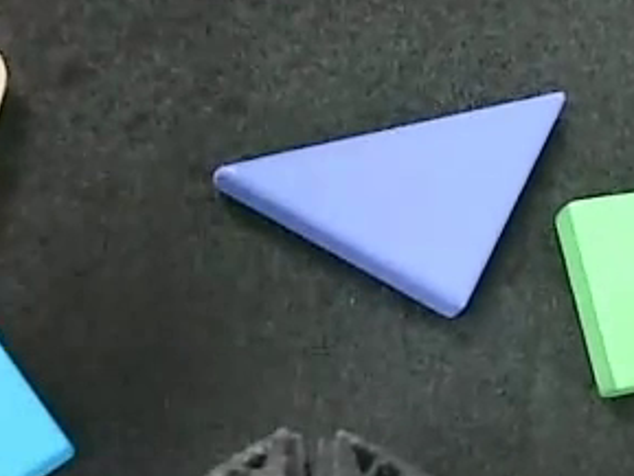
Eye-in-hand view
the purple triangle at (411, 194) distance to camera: 17 centimetres
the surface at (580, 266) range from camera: 17 centimetres
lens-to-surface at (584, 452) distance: 17 centimetres
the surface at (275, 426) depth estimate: 16 centimetres
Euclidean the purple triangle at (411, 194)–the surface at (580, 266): 3 centimetres
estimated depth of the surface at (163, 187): 18 centimetres
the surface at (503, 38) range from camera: 20 centimetres
